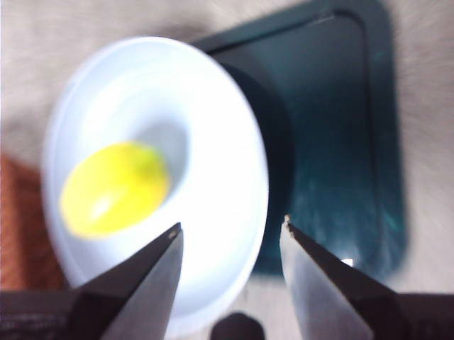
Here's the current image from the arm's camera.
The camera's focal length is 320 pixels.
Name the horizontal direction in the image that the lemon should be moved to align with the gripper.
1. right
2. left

1

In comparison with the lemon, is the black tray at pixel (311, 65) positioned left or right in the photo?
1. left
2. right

2

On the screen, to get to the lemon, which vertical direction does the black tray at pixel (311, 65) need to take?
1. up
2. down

2

